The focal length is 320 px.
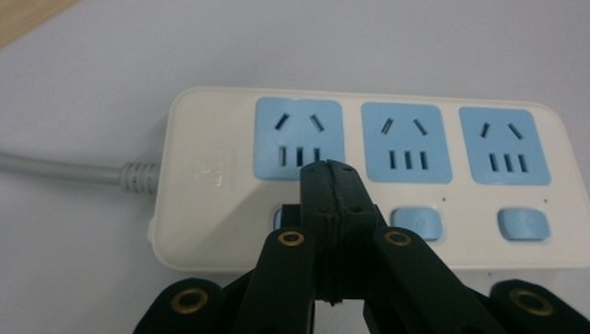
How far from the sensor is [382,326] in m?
0.068

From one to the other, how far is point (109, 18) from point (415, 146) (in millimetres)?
171

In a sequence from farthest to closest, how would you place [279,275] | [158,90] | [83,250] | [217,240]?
[158,90]
[83,250]
[217,240]
[279,275]

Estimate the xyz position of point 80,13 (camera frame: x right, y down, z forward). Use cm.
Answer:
(-11.5, -8.2, 16.8)

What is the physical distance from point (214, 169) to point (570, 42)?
0.747 ft

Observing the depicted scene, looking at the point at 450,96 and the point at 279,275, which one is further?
the point at 450,96

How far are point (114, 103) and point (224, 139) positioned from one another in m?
0.074

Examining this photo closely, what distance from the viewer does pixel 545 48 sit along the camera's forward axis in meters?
0.189

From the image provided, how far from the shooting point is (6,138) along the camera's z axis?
0.143 metres

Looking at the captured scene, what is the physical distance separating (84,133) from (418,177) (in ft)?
0.492

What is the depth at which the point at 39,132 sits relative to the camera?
0.145 m

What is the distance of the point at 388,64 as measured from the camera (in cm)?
17.5

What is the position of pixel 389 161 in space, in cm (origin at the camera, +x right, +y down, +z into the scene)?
(3.7, -0.2, 12.1)

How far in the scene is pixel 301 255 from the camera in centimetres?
6.7

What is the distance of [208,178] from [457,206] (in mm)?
93

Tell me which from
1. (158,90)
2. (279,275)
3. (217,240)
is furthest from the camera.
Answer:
(158,90)

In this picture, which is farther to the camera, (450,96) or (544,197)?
(450,96)

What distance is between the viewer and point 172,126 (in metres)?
0.119

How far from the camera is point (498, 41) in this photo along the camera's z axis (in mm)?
188

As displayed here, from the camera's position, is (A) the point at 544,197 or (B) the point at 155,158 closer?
(A) the point at 544,197

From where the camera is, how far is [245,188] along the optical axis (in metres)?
0.113

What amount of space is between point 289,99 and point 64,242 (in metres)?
0.111

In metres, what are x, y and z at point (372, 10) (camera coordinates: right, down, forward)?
(0.046, -0.094, 0.187)
